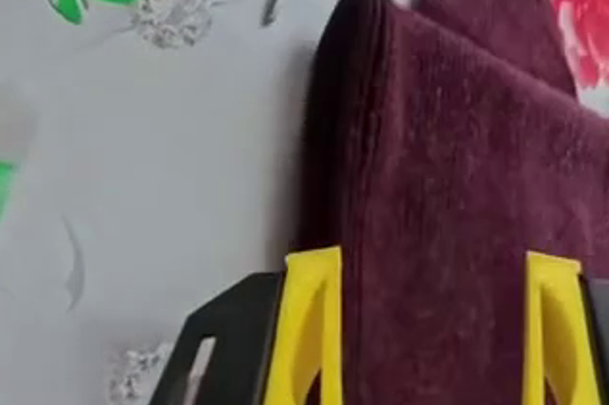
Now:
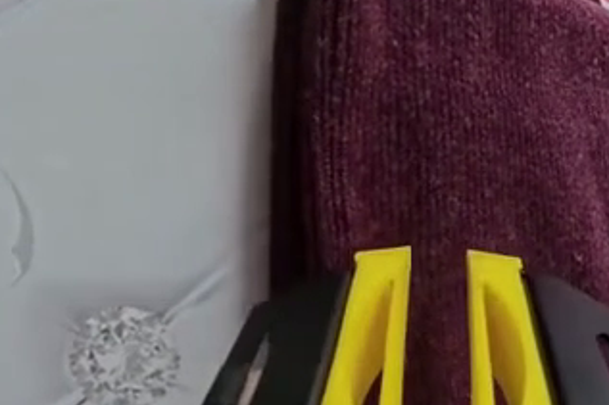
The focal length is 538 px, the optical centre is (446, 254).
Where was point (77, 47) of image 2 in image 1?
[134, 102]
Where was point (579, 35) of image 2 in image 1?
[558, 131]
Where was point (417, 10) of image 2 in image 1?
[431, 106]
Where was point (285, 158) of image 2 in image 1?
[312, 227]
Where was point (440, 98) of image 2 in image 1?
[442, 186]
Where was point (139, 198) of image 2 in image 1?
[181, 248]
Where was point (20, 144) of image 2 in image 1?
[77, 188]
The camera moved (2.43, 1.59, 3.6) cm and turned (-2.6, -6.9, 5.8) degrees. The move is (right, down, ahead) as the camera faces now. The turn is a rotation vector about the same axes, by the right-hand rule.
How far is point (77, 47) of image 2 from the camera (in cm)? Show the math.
Same point in image 1: (134, 102)
Lens distortion: too large to triangulate
Depth ≈ 14.5 cm
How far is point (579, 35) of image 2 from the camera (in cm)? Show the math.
Same point in image 1: (558, 131)
Lens distortion: too large to triangulate
Depth ≈ 24.1 cm
